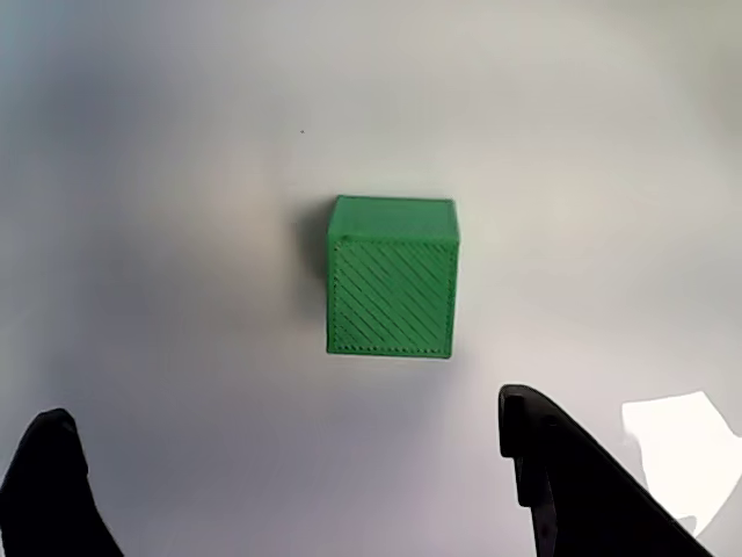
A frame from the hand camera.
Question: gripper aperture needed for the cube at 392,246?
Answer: About 2.0 centimetres

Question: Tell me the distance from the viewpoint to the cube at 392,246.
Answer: About 9.9 centimetres

